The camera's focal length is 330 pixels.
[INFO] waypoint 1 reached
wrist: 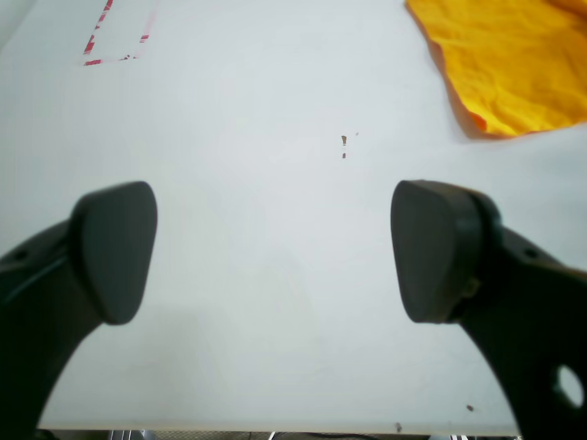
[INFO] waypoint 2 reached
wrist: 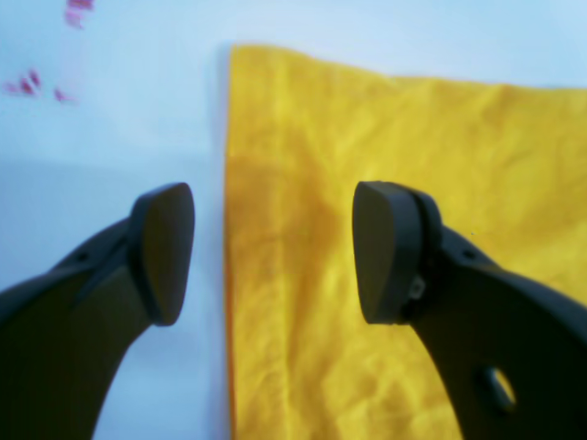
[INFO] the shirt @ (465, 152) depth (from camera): 147 mm
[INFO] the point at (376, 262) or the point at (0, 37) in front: the point at (376, 262)
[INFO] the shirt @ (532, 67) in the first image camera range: 269 mm
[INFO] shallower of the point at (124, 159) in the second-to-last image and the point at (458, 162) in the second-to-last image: the point at (458, 162) in the second-to-last image
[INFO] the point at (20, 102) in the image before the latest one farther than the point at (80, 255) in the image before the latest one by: 316 mm
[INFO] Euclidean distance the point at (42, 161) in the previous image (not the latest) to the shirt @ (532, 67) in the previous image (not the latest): 446 mm
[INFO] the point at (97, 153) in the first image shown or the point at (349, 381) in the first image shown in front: the point at (349, 381) in the first image shown
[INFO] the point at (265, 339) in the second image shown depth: 131 mm
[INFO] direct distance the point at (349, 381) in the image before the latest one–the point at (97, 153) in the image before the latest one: 293 mm
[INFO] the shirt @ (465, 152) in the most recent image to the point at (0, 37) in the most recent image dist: 196 mm
